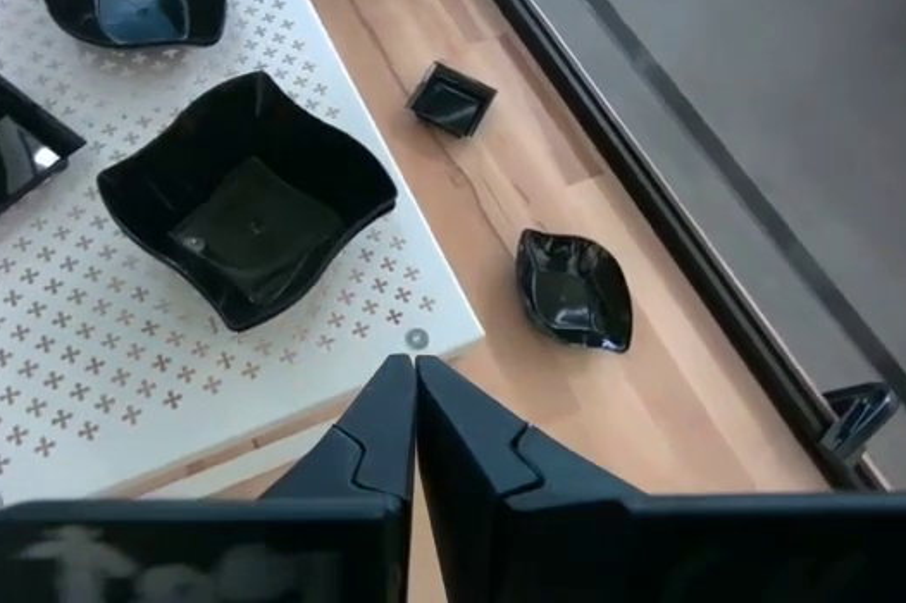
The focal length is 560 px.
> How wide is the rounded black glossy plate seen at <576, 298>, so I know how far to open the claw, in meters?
I'd put it at 0.083 metres.
